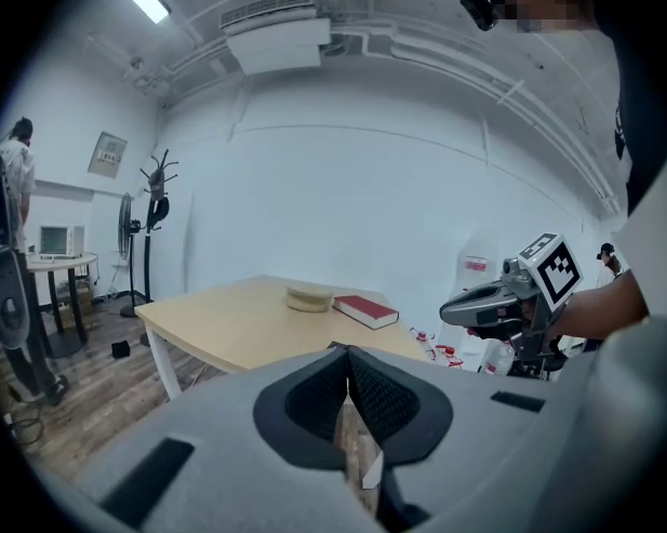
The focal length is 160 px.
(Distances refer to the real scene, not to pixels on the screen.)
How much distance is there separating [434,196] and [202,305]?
1.624m

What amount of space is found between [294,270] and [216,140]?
1648mm

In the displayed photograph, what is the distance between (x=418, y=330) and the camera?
4.065ft

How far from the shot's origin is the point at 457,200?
43.79 inches

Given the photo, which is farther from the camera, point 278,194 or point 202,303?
point 278,194

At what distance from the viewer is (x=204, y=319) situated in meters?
0.445

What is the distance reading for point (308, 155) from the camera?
1.204 metres

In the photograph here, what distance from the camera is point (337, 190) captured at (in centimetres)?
121.1

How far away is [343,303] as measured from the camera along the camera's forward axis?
2.396ft

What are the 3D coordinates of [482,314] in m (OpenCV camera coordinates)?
(0.189, 0.061, 0.158)

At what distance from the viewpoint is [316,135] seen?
1.182m

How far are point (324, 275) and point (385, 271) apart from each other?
1.558ft

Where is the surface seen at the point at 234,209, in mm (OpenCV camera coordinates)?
(-894, -513, 1301)

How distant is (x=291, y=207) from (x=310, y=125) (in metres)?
0.780

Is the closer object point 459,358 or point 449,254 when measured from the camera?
point 459,358

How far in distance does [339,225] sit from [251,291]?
0.783m

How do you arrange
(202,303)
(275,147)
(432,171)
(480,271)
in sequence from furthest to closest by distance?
(275,147), (432,171), (480,271), (202,303)

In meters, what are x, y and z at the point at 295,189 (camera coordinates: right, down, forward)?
(-0.310, -0.624, 1.240)

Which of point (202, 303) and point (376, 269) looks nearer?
point (202, 303)

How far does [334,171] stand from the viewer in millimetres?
1199

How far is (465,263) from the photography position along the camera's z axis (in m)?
1.081

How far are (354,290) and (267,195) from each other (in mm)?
1057

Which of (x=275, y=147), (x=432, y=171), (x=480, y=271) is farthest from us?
(x=275, y=147)
